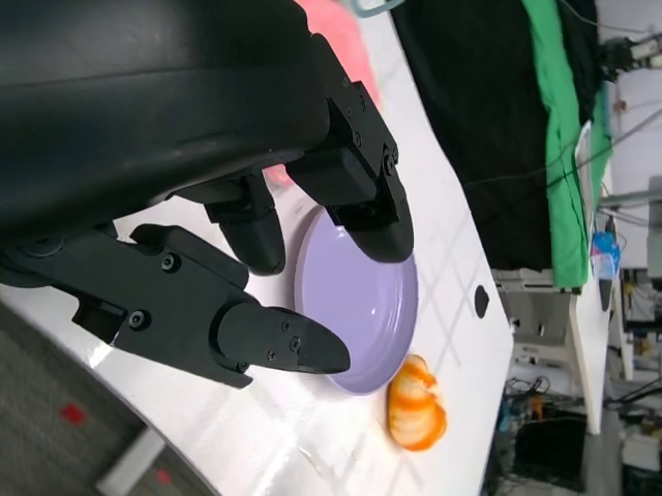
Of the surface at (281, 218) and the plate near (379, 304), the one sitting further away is the plate near (379, 304).
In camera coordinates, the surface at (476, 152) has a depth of 900 millimetres.
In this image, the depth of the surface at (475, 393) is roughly 680 millimetres.
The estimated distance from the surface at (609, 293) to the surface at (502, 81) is 1084 millimetres.
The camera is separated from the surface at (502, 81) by 791 millimetres.
